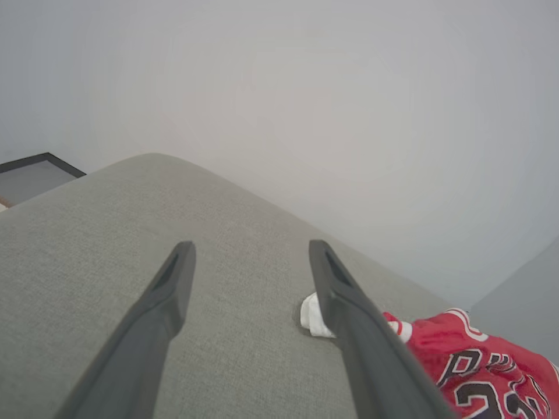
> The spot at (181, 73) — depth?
Around 67.9 centimetres.
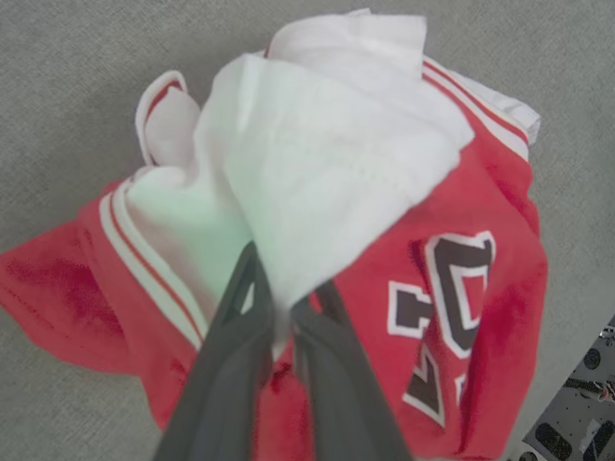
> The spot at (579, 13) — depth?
Around 30.1 centimetres.
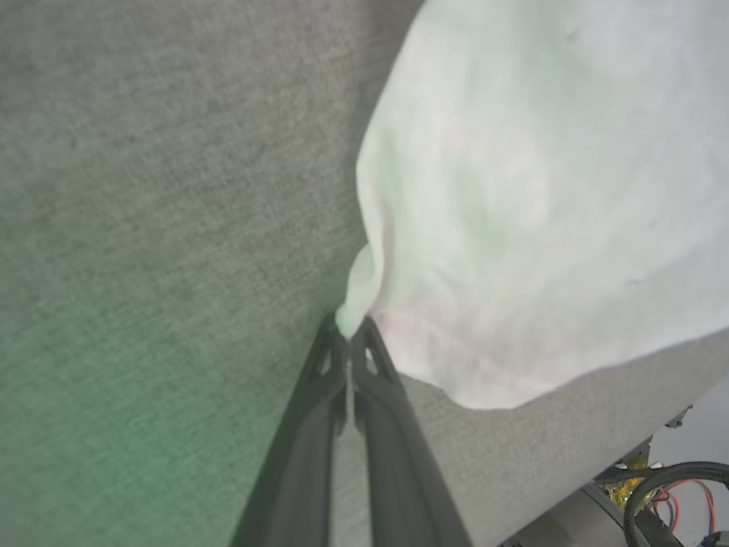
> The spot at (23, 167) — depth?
Around 7.4 centimetres.
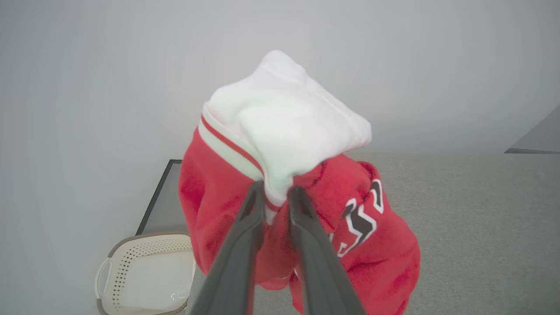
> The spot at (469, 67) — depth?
Around 46.6 centimetres.
